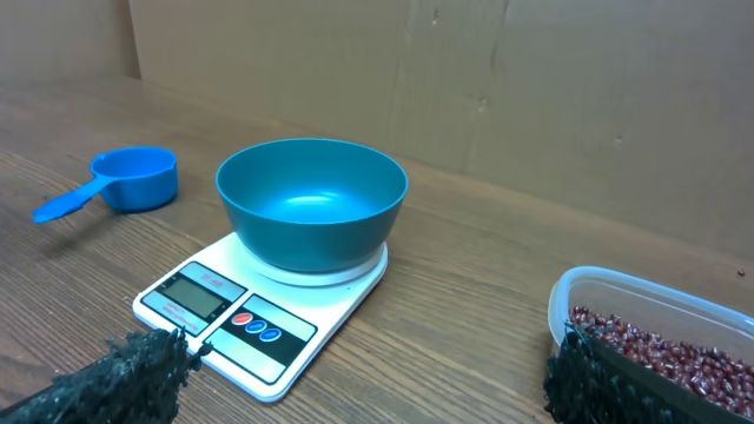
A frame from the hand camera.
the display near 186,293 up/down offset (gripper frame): 12.3 cm down
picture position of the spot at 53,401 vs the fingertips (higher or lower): lower
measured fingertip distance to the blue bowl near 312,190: 33.7 cm
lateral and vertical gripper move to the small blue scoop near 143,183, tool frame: 25.9 cm left; 7.7 cm down
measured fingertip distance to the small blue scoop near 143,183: 42.2 cm
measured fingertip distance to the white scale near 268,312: 23.1 cm
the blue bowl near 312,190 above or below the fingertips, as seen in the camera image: above
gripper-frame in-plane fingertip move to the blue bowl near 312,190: 6.9 cm left; 8.3 cm down
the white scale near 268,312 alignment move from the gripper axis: 8.5 cm left; 13.0 cm down
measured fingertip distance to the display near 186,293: 27.1 cm
